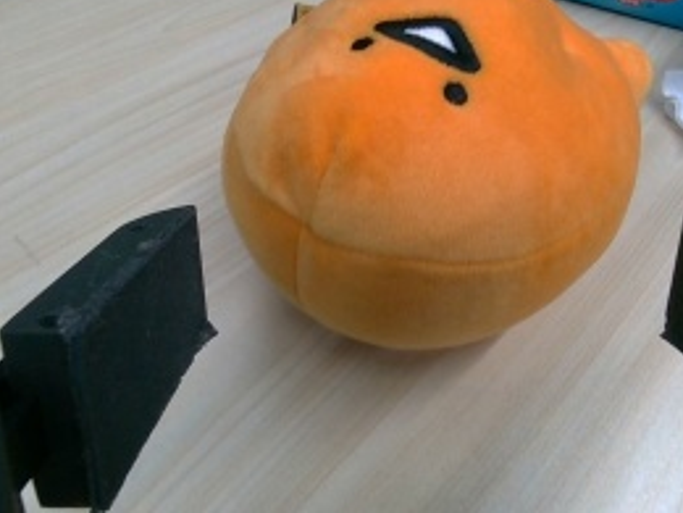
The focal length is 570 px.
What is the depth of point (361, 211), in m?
0.127
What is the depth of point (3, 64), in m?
0.284
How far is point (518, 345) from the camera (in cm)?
20.0
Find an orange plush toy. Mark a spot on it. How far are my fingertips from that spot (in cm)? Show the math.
Where the fingertips would meet: pixel (434, 235), depth ≈ 11.4 cm
Orange plush toy: pixel (434, 138), depth ≈ 12.5 cm
Ahead = object depth − fingertip depth = 12.5 − 11.4 = 1.1 cm
Right of the fingertips ≈ 0.1 cm
Down from the fingertips ≈ -2.0 cm
Distance = √(ahead² + right² + down²) = √(1.1² + 0.1² + (-2.0)²) = 2.3 cm
